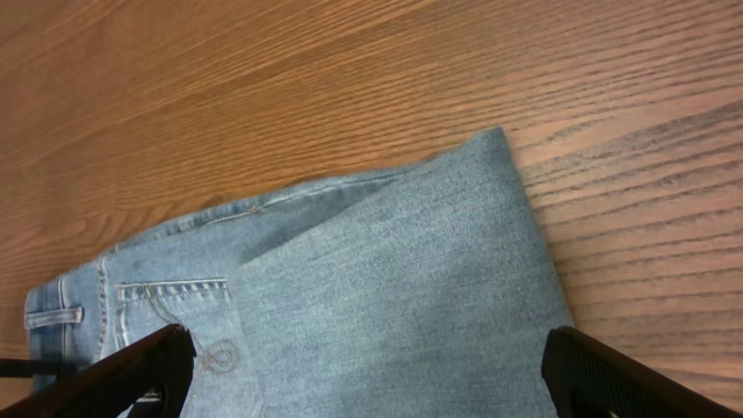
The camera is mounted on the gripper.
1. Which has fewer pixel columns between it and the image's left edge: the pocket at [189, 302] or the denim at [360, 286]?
the pocket
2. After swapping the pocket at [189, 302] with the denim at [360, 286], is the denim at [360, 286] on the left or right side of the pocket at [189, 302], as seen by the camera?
left
